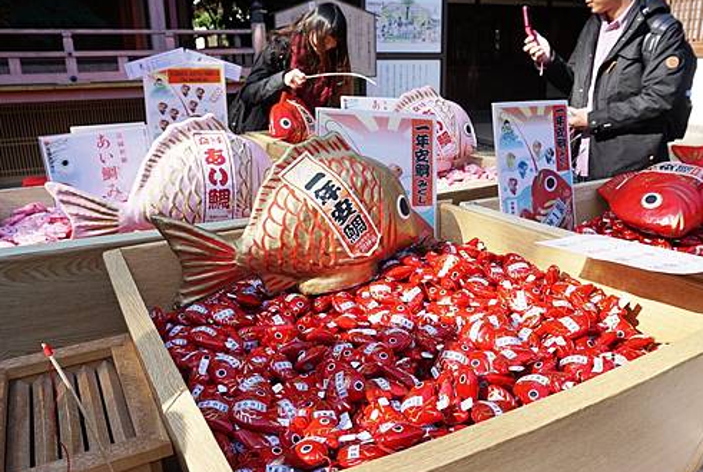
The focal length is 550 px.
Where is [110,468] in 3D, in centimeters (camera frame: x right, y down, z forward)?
(-38, 37, 90)

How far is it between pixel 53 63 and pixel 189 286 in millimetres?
7746

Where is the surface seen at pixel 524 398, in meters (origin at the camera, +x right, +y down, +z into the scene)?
(0.35, 0.33, 1.10)

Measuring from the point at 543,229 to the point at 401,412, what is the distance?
943mm

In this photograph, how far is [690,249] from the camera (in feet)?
6.35

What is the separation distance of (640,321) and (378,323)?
0.70m

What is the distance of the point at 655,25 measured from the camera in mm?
2210

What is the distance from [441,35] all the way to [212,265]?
562 cm

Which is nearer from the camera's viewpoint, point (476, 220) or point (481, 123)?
point (476, 220)

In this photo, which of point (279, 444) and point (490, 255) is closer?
point (279, 444)

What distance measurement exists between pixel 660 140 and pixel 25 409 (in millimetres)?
2481

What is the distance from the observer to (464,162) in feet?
10.2

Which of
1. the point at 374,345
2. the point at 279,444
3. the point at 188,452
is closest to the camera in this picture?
the point at 188,452

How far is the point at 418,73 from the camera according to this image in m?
6.47

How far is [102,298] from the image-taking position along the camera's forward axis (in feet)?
5.96

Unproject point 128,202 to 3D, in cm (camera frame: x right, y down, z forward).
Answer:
(-79, -12, 201)

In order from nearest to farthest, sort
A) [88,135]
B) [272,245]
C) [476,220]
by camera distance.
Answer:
[272,245] < [476,220] < [88,135]

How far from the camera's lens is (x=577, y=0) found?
420 inches

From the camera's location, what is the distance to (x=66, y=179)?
2.35 metres

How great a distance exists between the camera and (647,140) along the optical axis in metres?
2.36

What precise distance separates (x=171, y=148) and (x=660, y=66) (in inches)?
77.4

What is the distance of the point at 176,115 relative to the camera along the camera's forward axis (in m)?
2.76

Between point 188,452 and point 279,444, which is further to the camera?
point 279,444
